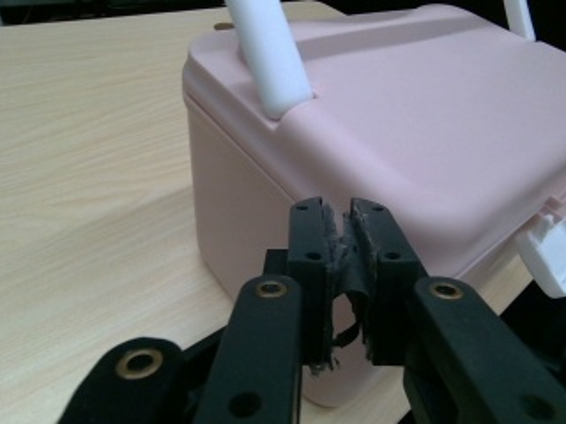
Give the 3D distance separating the point at x=413, y=136 and the point at x=444, y=62. (Unit: inches)
3 inches
distance from camera to the point at x=411, y=260?
A) 4 inches
B) 9 inches
C) 6 inches
D) 3 inches
D
Depth reading at the point at x=216, y=249?
A) 9 inches
B) 3 inches
C) 5 inches
A
Say the depth of the point at x=73, y=242.
A) 6 inches
B) 11 inches
B
Who's closer to the camera, the point at x=361, y=64 or the point at x=413, y=136?
A) the point at x=361, y=64
B) the point at x=413, y=136
B
How far is the point at x=7, y=32 from me, looking through this camera?
A) 30 inches
B) 19 inches
B
